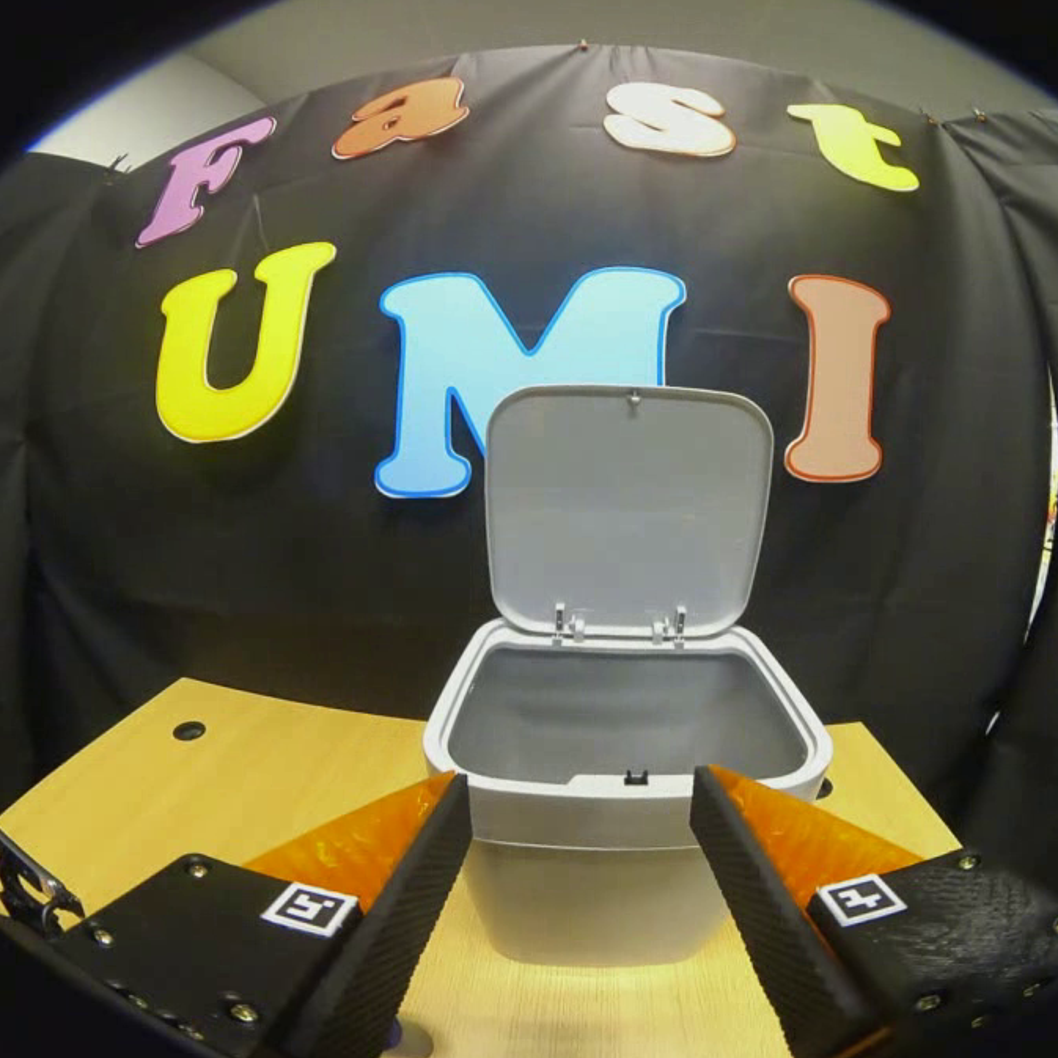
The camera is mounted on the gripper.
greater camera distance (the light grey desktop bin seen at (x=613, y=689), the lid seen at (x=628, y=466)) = light grey desktop bin
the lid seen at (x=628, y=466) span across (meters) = 0.191
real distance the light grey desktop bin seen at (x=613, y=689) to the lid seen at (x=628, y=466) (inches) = 7.8
